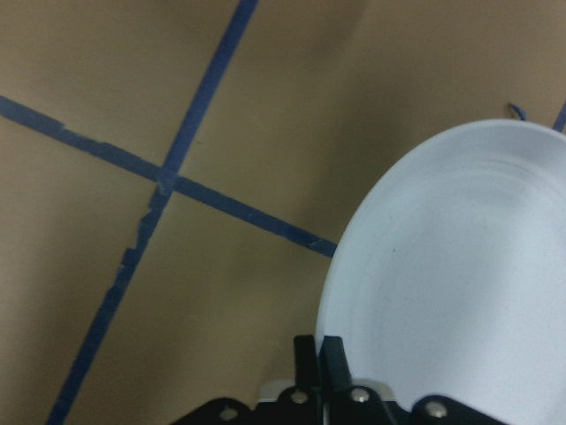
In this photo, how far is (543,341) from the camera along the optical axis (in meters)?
0.207

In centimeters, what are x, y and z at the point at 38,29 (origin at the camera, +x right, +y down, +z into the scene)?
(-13.3, -9.9, 21.9)

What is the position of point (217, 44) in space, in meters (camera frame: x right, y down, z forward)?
(-0.040, -0.100, 0.243)

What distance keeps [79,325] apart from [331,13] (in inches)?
9.65

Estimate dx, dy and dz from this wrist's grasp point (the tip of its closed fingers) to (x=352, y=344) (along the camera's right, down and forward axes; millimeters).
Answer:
(18, 3, 29)

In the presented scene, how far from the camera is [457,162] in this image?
0.634ft

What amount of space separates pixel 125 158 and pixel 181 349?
0.124 m

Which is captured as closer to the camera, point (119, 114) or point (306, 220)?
point (119, 114)

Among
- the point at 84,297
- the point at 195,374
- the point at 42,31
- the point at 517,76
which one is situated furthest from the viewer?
the point at 517,76

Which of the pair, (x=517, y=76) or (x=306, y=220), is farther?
(x=517, y=76)

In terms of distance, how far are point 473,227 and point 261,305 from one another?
0.140 metres

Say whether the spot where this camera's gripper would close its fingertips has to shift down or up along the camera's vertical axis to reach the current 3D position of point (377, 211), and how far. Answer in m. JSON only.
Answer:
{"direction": "up", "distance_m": 0.059}

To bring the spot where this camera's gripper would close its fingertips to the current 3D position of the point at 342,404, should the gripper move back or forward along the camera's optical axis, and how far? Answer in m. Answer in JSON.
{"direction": "back", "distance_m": 0.050}

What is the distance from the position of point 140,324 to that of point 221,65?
165 millimetres

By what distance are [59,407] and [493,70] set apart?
36.2 centimetres

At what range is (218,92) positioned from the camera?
9.71 inches

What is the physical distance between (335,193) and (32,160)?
0.181 meters

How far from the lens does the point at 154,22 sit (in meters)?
0.233

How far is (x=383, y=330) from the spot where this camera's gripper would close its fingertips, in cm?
5.0

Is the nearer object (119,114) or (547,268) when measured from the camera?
(547,268)

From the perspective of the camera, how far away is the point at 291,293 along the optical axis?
0.908ft

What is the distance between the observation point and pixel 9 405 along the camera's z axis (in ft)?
0.793

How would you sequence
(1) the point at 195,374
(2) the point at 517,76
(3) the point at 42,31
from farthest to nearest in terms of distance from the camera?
(2) the point at 517,76
(1) the point at 195,374
(3) the point at 42,31

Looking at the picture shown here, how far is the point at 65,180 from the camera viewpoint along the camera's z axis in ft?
0.764

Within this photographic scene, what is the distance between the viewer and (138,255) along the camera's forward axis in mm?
248

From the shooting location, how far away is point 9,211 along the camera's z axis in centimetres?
22.8

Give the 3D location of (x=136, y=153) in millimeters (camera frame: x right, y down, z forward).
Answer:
(-87, -35, 240)
